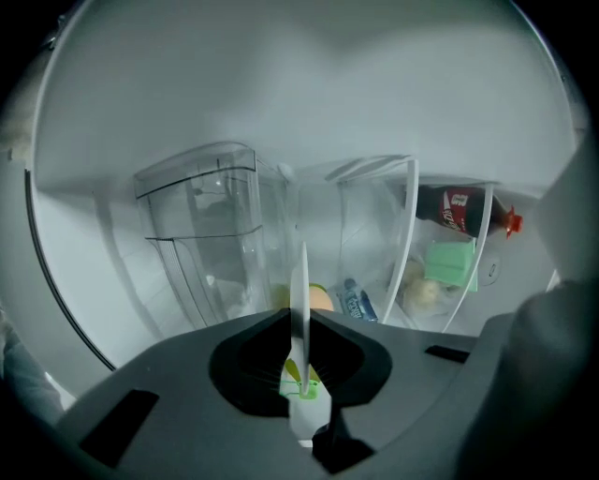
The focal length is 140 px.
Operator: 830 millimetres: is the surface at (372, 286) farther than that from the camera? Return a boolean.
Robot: False
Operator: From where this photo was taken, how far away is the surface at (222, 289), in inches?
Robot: Approximately 5.1 inches.
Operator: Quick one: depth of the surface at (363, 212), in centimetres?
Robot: Approximately 41.0 centimetres.
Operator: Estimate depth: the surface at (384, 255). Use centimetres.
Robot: Approximately 45.4 centimetres.
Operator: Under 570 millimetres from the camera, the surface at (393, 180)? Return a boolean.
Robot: True
